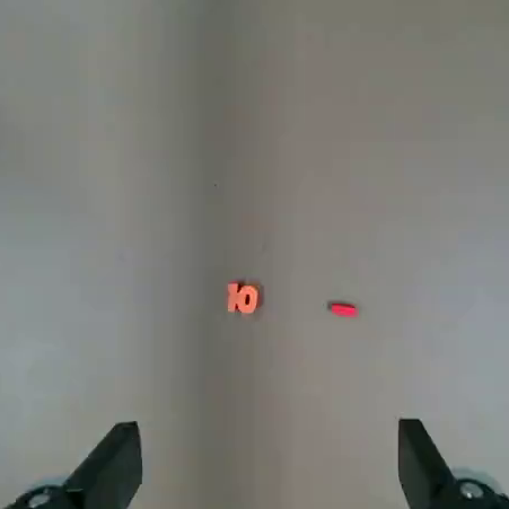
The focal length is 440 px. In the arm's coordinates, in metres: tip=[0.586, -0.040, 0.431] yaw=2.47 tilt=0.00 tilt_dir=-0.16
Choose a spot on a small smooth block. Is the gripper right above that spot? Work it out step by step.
Small smooth block: pixel (242, 295)
Spot straight below the gripper: (293, 272)
Error right in the picture ≈ -0.068 m
Error up in the picture ≈ -0.029 m
Picture right, in the arm's axes = (cos(yaw), sin(yaw)) = (cos(2.47), sin(2.47)) = (-0.783, 0.622)
Picture up, in the arm's axes = (-sin(yaw), cos(yaw)) = (-0.622, -0.783)
Move = error right × picture right + error up × picture up = -0.068 × (-0.783, 0.622) + (-0.029) × (-0.622, -0.783) = (0.071, -0.020) m
Target = tip + move = (0.586, -0.040) + (0.071, -0.020) = (0.657, -0.060) m
Length of the move = √(0.071² + (-0.020)²) = 0.074 m
Lined up (within 0.02 m)? 0.074 ≥ 0.02, so no
